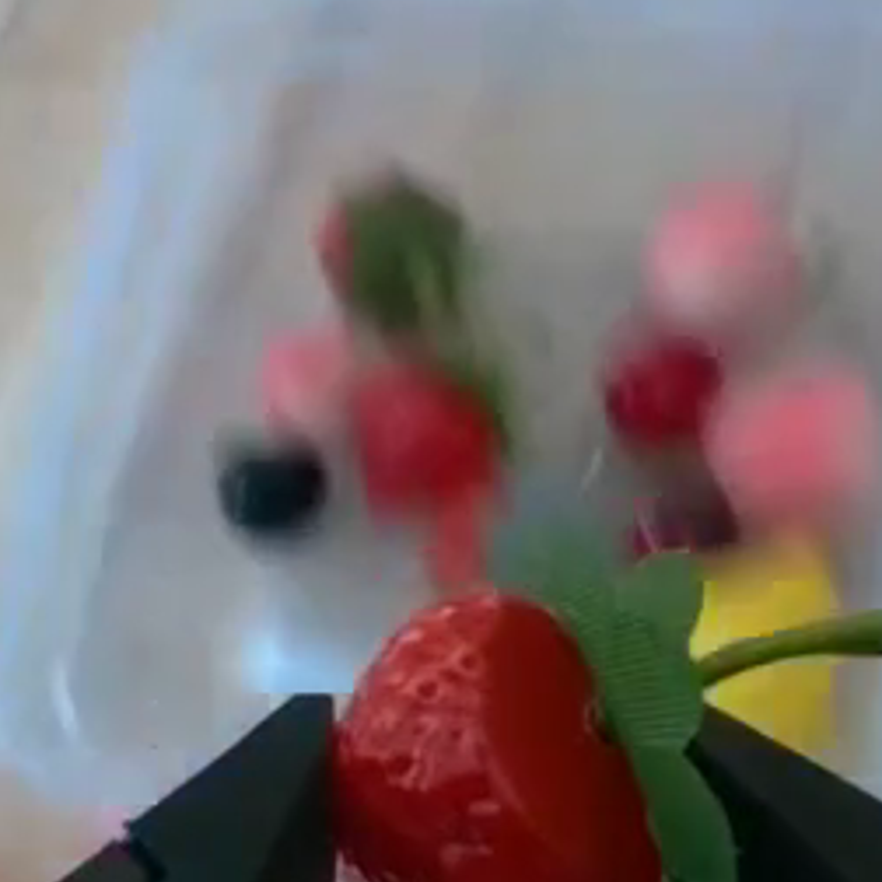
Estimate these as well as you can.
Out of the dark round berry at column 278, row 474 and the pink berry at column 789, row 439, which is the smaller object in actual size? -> the dark round berry
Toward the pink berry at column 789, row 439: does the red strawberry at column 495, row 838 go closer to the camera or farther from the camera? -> farther
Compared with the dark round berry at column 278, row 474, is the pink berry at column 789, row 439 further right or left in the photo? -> right
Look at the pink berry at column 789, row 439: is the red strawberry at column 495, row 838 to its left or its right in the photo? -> left
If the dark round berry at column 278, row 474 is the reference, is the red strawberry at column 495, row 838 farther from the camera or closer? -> closer
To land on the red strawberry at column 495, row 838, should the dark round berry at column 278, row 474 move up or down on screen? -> down
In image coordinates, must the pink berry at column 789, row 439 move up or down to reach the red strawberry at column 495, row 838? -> down
